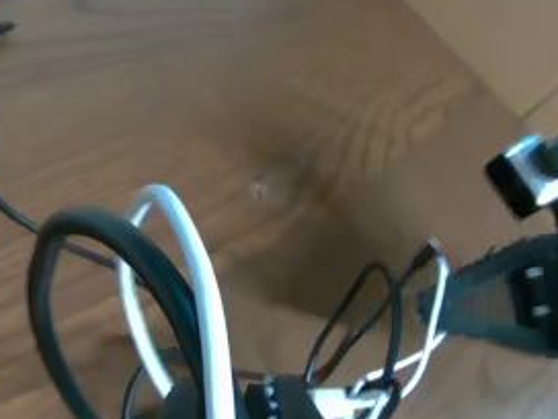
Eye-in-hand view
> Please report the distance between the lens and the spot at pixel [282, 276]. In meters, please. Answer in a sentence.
The spot at pixel [282, 276] lies at roughly 0.499 m from the camera.
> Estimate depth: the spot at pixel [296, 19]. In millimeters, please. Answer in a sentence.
The camera is separated from the spot at pixel [296, 19] by 752 mm.
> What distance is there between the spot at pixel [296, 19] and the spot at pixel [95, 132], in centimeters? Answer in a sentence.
The Euclidean distance from the spot at pixel [296, 19] to the spot at pixel [95, 132] measures 35.6 cm.
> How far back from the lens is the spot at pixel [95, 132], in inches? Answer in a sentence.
From the lens, the spot at pixel [95, 132] is about 18.6 in away.
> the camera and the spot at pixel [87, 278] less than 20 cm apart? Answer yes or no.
No
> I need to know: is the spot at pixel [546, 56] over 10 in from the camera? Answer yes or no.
Yes
